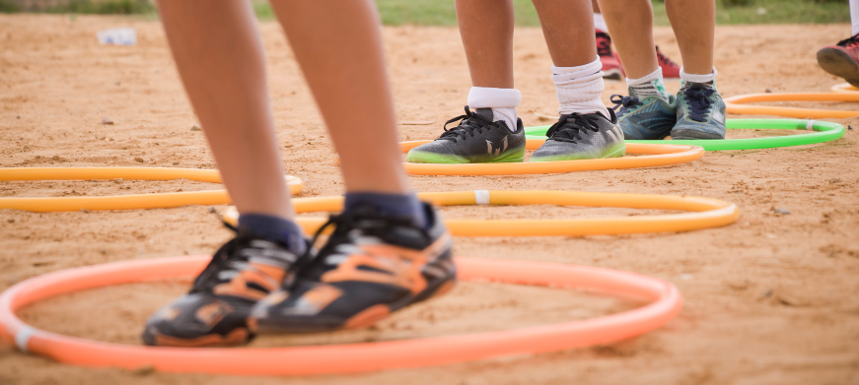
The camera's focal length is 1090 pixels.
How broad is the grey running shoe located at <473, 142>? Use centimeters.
9.9 cm.
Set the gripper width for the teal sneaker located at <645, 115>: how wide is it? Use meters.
0.086 m.
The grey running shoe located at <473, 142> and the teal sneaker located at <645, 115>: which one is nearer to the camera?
The grey running shoe.
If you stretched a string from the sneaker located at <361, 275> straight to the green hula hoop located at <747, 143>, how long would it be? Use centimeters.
113.1 cm.
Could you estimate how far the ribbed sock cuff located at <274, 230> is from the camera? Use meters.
1.147 m.
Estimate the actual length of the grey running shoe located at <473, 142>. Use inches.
7.8 in.
